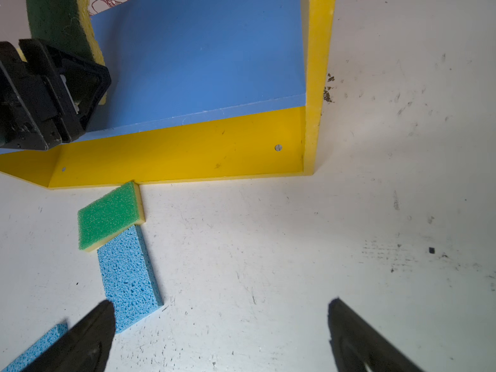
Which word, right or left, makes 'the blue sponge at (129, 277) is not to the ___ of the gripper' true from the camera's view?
Right

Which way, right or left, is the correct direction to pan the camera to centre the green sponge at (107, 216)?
Left

